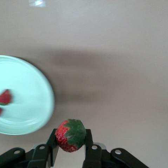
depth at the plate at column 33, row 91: 12.4 inches
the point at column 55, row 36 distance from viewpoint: 11.0 inches
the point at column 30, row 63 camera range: 11.6 inches
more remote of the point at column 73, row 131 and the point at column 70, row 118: The point at column 70, row 118
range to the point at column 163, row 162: 16.7 inches
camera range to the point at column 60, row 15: 10.5 inches
